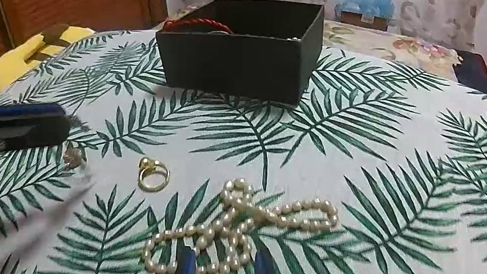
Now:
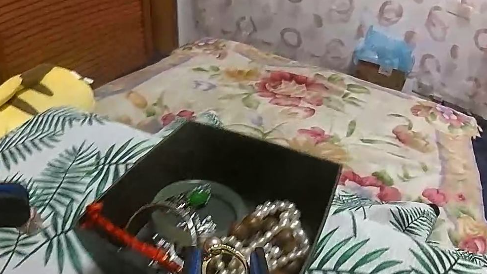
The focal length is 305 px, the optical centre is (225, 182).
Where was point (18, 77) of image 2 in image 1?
[39, 35]
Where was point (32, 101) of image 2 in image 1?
[54, 54]
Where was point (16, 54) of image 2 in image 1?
[28, 26]
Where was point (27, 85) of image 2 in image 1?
[48, 41]
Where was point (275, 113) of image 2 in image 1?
hidden
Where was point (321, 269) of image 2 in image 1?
[323, 70]
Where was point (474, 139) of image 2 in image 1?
[455, 66]
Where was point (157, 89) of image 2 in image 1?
hidden
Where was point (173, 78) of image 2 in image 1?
hidden
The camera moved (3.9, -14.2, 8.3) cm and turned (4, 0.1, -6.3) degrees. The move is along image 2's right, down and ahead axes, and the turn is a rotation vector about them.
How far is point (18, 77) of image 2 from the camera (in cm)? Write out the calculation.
In image 1: (39, 35)
Lens distortion: too large to triangulate
Depth ≈ 55.9 cm
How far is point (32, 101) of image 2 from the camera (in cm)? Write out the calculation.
In image 1: (54, 54)
Lens distortion: too large to triangulate
Depth ≈ 58.3 cm
